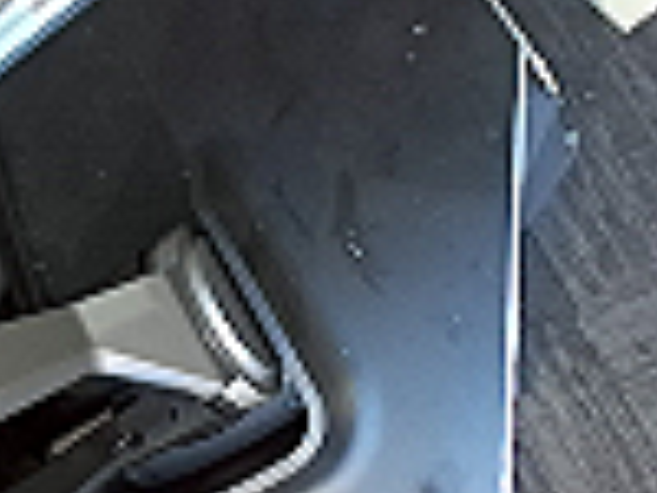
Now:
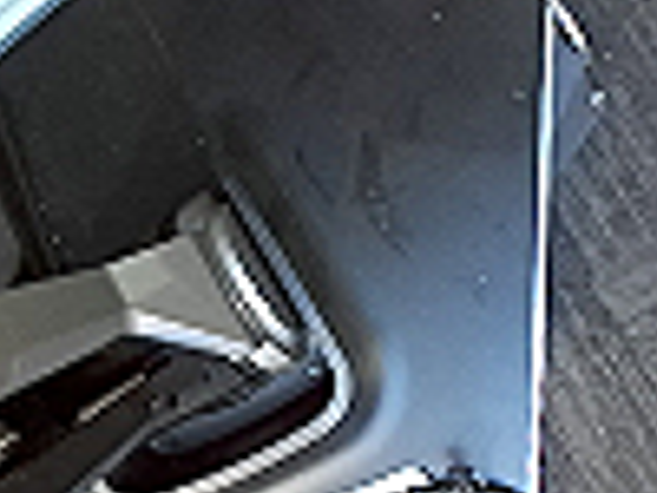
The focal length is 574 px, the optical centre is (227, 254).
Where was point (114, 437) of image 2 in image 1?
[77, 476]
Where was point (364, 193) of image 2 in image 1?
[340, 230]
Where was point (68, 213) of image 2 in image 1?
[52, 240]
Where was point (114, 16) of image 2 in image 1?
[103, 48]
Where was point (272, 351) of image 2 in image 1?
[243, 386]
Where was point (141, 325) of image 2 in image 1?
[108, 364]
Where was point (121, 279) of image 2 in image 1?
[88, 318]
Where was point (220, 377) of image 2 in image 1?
[187, 415]
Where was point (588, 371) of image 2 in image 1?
[571, 405]
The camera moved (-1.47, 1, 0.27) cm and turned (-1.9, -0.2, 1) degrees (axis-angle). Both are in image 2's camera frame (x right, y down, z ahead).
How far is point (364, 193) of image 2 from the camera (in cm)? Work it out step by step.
Match in image 1: (340, 230)
Lens distortion: small
Without the rotation = (340, 230) rotated by (1.9, 0.2, -1) degrees = (342, 209)
Shift in x = 342 − 364 = -22 px
Pixels from centre = 342 − 227 = 115 px
Depth = (focal length × move right − pixels from centre × move ahead) ÷ shift = (574 × (-1.47) − 115 × 0.27) ÷ (-22) = (-843.78 − 31.05) ÷ (-22) = -874.83 ÷ (-22) = 39.8 cm
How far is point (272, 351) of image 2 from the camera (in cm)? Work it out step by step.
Match in image 1: (243, 386)
Lens distortion: small
Without the rotation = (243, 386) rotated by (1.9, 0.2, -1) degrees = (247, 366)
Shift in x = 247 − 272 = -25 px
Pixels from centre = 247 − 227 = 20 px
Depth = (focal length × move right − pixels from centre × move ahead) ÷ shift = (574 × (-1.47) − 20 × 0.27) ÷ (-25) = (-843.78 − 5.4) ÷ (-25) = -849.18 ÷ (-25) = 34.0 cm
